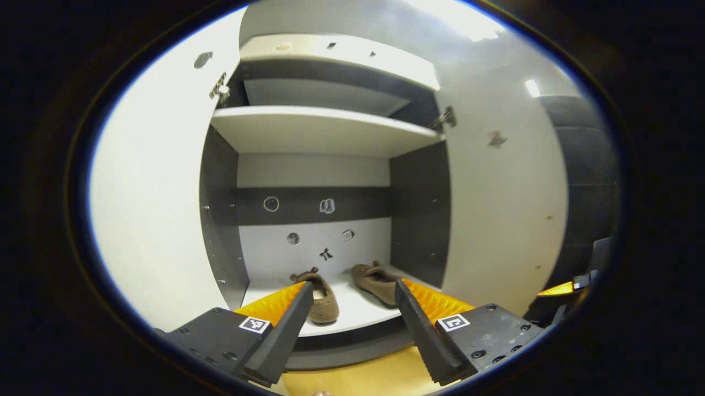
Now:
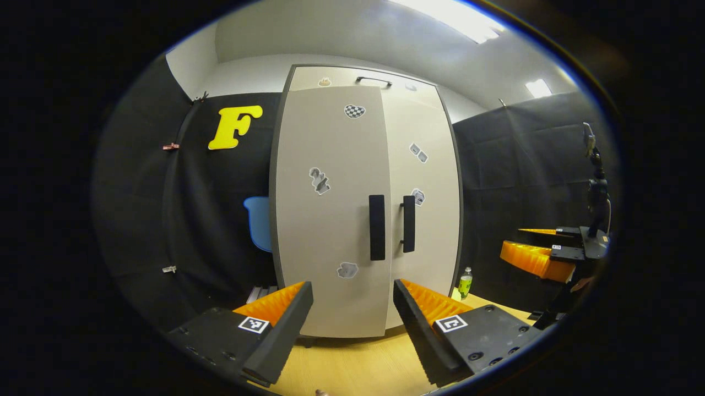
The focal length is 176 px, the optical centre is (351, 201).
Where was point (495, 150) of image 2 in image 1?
hidden
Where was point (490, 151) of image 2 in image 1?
hidden
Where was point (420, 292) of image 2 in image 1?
on the gripper
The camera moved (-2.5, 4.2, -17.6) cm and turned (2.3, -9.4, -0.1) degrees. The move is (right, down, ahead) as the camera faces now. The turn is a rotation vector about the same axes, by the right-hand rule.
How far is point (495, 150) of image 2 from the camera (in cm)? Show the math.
Match in image 1: hidden, so can't triangulate
Depth ~ 85.8 cm
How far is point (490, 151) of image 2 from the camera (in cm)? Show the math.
Match in image 1: hidden, so can't triangulate
Depth ~ 89.4 cm
